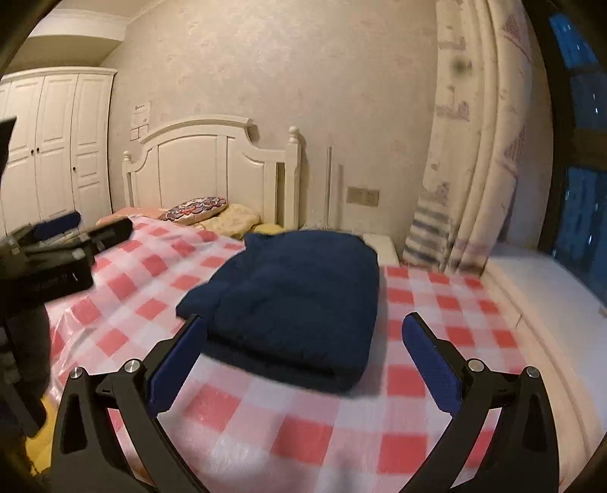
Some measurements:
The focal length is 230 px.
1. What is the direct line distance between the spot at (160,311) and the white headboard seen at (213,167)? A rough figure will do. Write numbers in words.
one hundred twenty-three centimetres
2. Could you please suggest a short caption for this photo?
Dark blue bundle on a checkered bed
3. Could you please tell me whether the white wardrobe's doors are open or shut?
The wardrobe doors are shut.
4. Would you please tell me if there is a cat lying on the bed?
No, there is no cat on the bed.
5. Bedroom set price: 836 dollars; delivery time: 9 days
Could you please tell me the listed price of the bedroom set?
836 dollars
